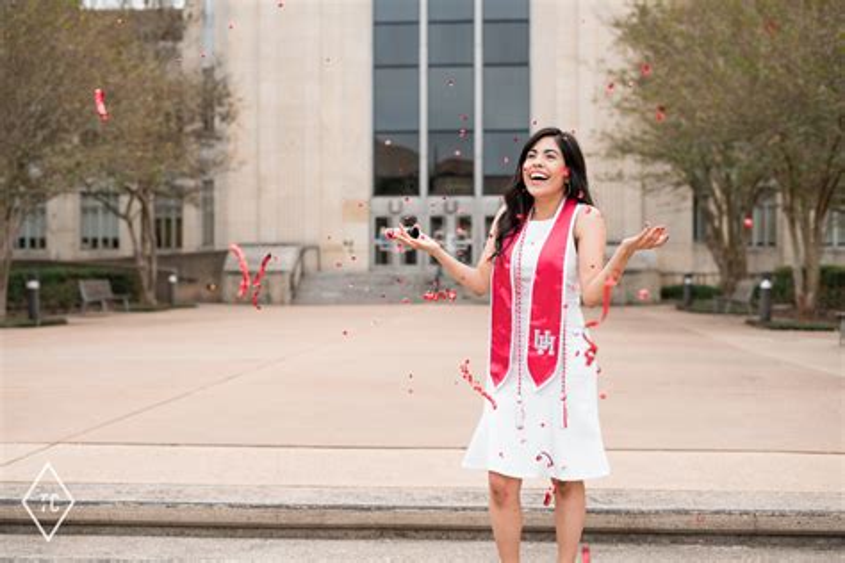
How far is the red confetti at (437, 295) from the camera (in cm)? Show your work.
Edge pixels: (422, 295), (457, 295)
Real size ≈ 16.2 cm
Size in the image = 457 - 422 = 35 px
Focal length ≈ 1000 px
Distance = focal length · real size / size in the image = 1000 · 16.2 / 35 = 462.9 cm
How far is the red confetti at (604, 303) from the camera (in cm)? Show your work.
Edge pixels: (615, 279), (592, 328)
Real size ≈ 19.9 cm
Size in the image = √((615 - 592)² + (328 - 279)²) = 54 px
Distance = focal length · real size / size in the image = 1000 · 19.9 / 54 = 368.5 cm
